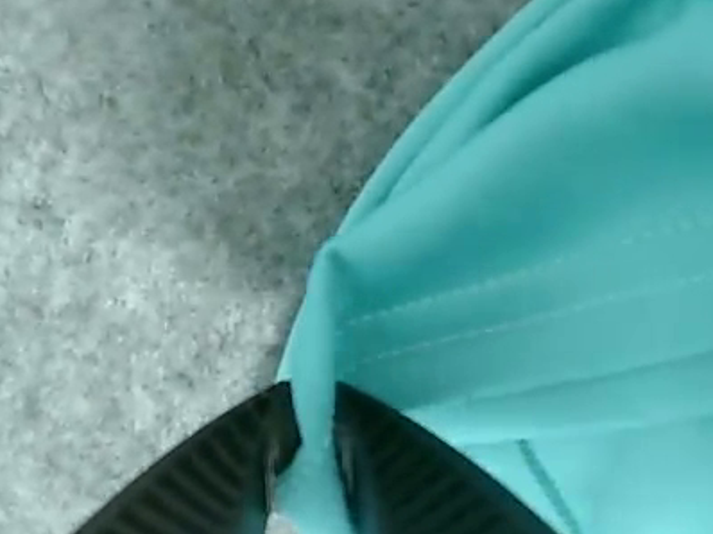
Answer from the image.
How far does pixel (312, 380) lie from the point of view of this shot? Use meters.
0.124

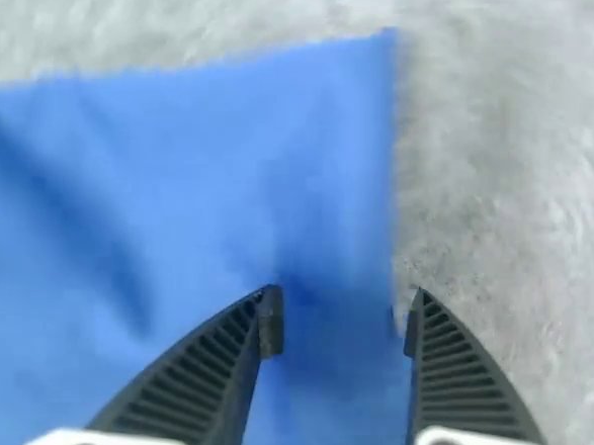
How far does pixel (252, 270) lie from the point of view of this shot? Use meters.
0.151

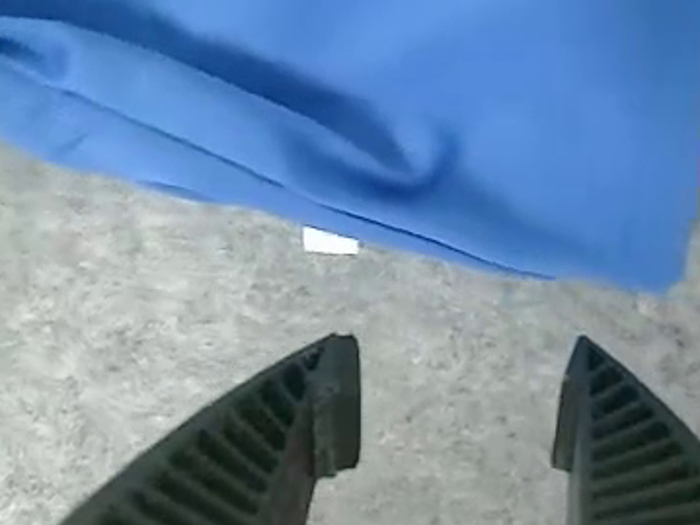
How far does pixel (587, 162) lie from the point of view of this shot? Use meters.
0.224

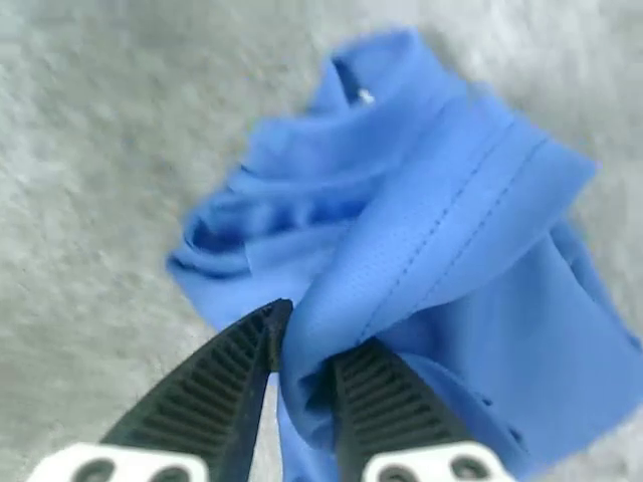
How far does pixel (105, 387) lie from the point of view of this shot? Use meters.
0.194

